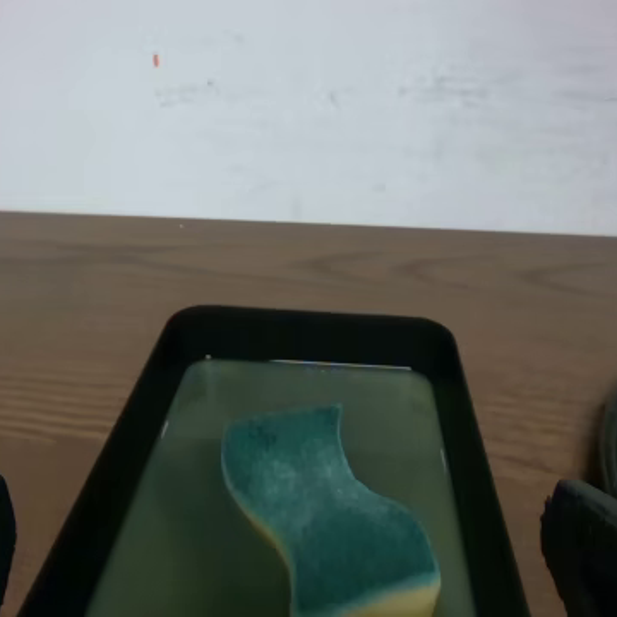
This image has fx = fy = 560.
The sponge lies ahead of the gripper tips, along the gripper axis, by 0.103 m.
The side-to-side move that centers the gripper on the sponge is 0.030 m to the right.
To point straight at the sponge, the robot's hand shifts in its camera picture down.
